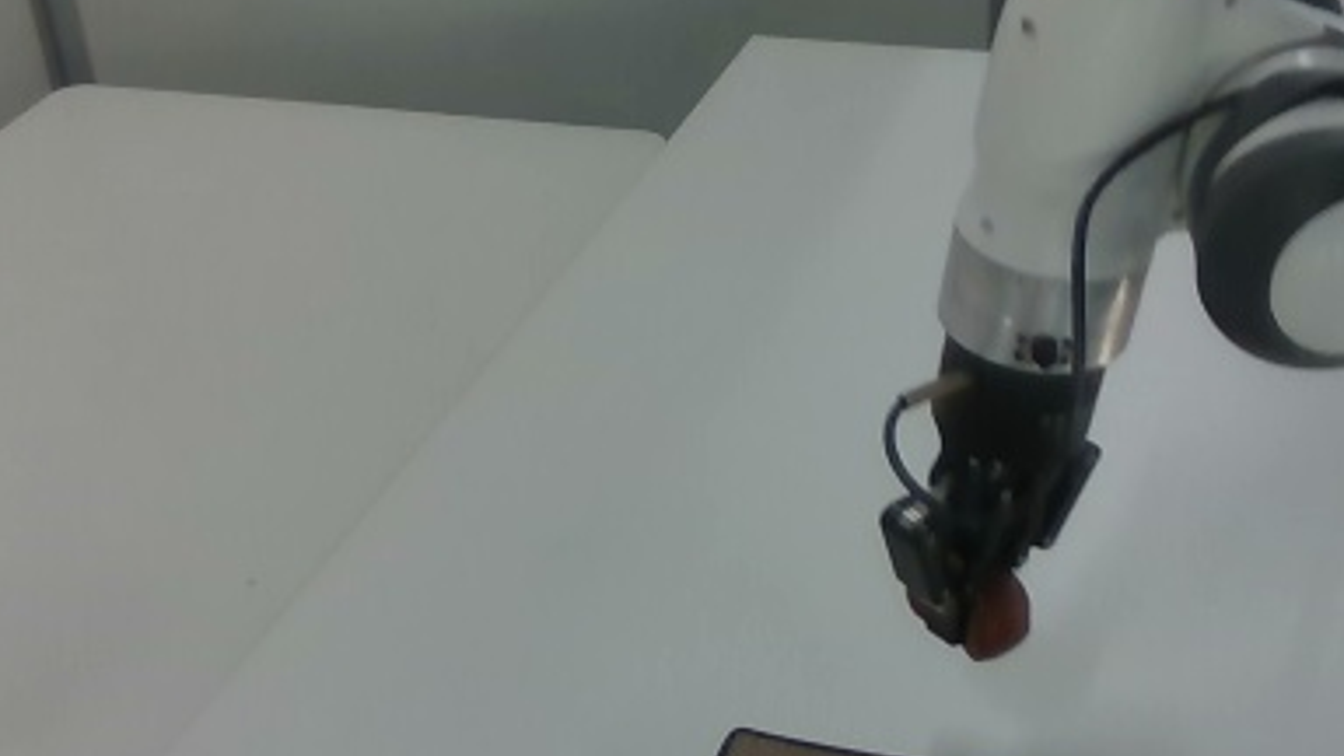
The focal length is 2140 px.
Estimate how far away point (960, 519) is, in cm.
100.9
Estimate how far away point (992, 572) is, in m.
1.069
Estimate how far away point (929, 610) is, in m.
1.059
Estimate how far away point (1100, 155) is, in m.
0.865
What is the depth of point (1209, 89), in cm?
87.4
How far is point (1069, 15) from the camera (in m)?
0.840
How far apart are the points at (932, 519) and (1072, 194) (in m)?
0.180
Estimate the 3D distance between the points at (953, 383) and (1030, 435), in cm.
4.2
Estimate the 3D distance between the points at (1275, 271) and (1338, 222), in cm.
2.8
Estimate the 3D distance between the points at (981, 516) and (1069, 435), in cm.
6.3
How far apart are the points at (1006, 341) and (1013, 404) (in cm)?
3.6
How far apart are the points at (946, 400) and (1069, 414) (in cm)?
5.6
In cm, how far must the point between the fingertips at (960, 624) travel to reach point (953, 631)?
2.4
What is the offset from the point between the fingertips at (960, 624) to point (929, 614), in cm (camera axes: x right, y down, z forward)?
-1.9, -0.5, -2.4
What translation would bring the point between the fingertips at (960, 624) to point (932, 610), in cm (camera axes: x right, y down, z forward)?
-1.8, -0.7, -2.7
